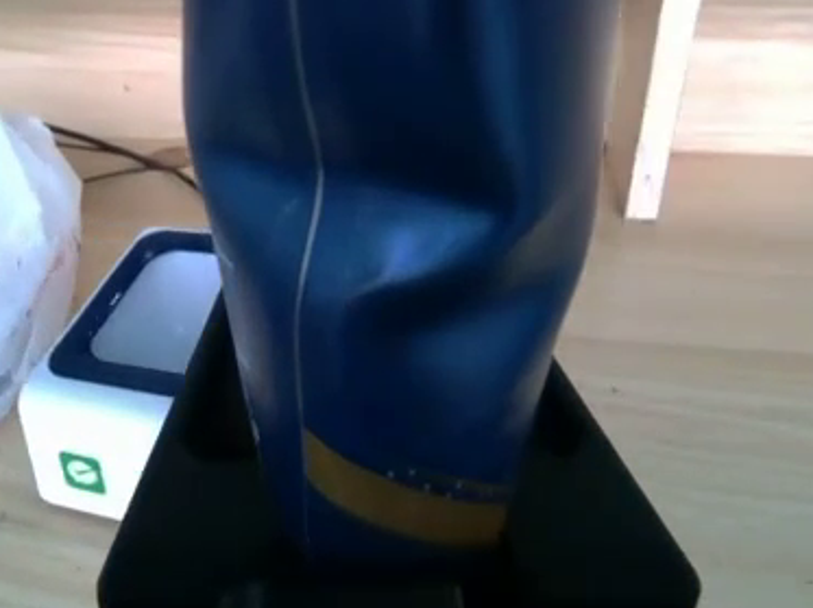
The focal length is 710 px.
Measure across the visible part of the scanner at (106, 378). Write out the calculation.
True size ≈ 12.2 cm
Opposite edges: (49, 502), (176, 229)
Size in the image = √((176 - 49)² + (502 - 229)²) = 301 px
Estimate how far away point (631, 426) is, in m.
0.289
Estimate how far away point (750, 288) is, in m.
0.355
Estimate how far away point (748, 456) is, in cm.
27.2
